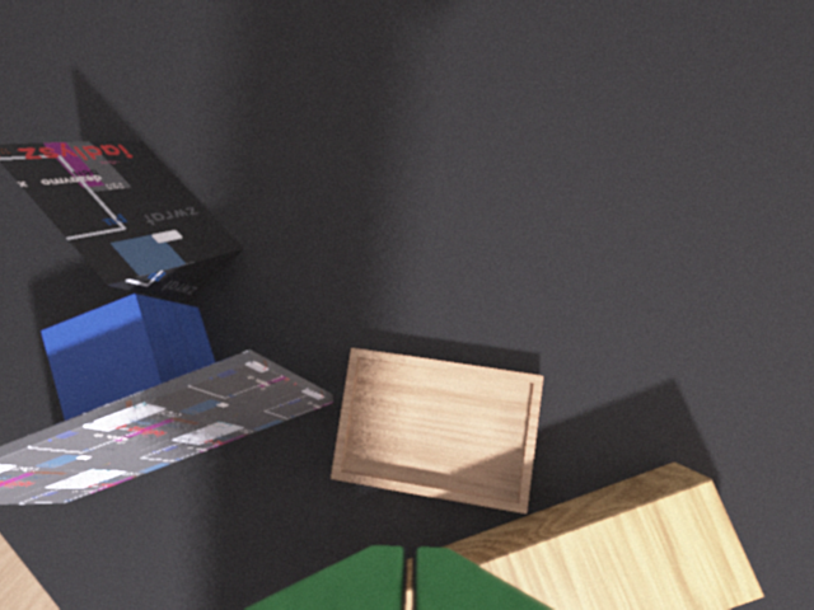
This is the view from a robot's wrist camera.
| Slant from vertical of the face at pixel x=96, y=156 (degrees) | 32 deg |
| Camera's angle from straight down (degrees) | 9 deg |
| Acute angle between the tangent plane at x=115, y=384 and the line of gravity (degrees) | 90 deg |
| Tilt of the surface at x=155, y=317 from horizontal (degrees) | 90 deg |
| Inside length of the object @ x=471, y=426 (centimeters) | 9.7 centimetres |
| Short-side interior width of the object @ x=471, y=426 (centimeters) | 6.3 centimetres |
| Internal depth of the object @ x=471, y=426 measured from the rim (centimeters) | 0.8 centimetres |
